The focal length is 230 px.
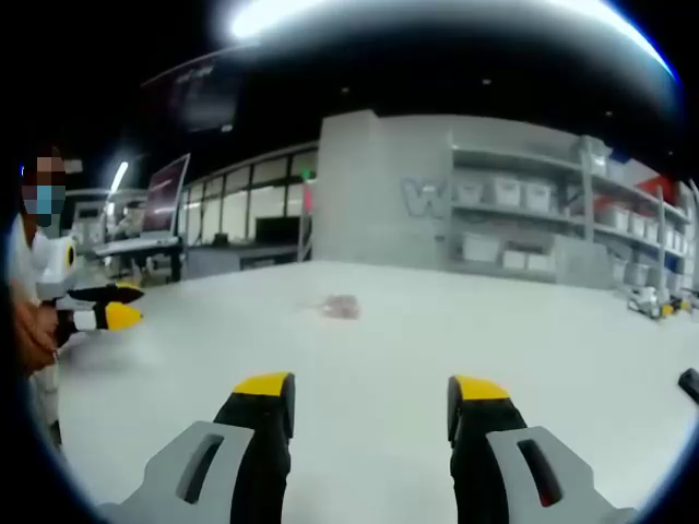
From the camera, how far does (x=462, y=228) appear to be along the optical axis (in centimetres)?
197.2

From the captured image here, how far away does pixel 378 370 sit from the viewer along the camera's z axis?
23.9 cm

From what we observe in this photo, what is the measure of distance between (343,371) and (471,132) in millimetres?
2303

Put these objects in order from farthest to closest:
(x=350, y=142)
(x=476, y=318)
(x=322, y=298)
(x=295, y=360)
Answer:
(x=350, y=142), (x=322, y=298), (x=476, y=318), (x=295, y=360)

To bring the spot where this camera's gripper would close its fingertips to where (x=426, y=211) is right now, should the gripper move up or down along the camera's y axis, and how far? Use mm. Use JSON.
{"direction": "up", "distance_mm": 594}

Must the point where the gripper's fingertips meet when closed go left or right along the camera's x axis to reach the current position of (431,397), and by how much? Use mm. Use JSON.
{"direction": "right", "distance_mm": 52}

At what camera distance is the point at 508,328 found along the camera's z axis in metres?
0.36

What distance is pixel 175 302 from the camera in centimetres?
38.5

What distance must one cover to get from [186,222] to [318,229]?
15.387 ft

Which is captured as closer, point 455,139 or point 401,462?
point 401,462

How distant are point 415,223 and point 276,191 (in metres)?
2.82

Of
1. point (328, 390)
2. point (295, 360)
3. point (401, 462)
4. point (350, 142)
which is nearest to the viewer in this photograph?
point (401, 462)

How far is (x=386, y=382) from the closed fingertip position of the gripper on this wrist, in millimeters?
106

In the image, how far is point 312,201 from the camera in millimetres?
2330

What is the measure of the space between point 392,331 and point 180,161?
0.74 m

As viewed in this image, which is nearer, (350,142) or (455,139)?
(455,139)

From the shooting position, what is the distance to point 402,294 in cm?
61.0

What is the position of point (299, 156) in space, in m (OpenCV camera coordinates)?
(-1.092, -1.957, 3.512)

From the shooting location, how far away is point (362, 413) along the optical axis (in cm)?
16.8

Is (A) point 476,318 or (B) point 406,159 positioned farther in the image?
(B) point 406,159

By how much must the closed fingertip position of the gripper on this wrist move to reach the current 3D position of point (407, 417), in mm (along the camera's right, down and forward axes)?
(25, 65, 34)

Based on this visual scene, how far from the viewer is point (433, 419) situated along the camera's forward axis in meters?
0.16

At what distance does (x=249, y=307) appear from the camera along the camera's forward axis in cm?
42.2

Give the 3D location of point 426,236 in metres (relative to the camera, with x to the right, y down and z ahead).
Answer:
(0.560, -0.313, 2.013)

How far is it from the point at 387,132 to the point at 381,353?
2273 mm

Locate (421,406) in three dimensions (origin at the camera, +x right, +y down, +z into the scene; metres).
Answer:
(0.050, 0.120, 0.176)

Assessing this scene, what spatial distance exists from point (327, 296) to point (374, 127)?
2.15m
